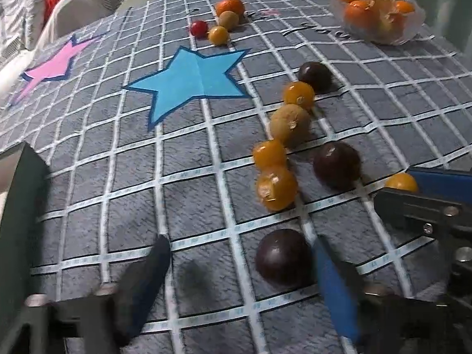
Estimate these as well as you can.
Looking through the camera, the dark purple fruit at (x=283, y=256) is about 10.3 cm away.
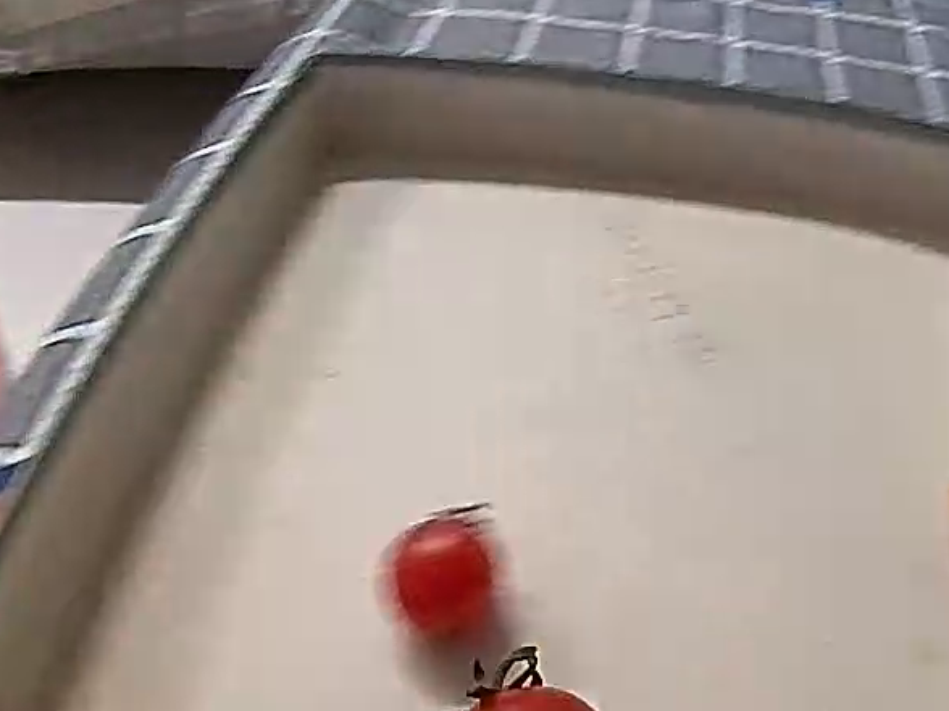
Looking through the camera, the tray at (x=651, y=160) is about 27.8 cm away.
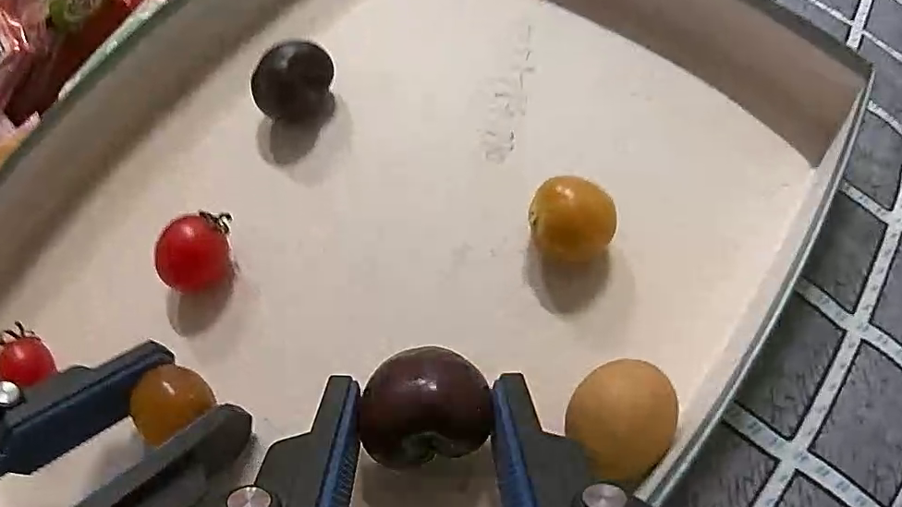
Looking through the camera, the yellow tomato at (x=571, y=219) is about 13.0 cm away.
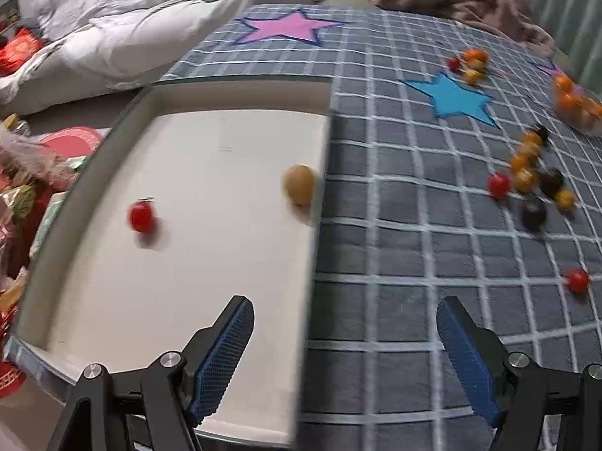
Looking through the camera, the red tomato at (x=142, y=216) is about 16.9 cm away.
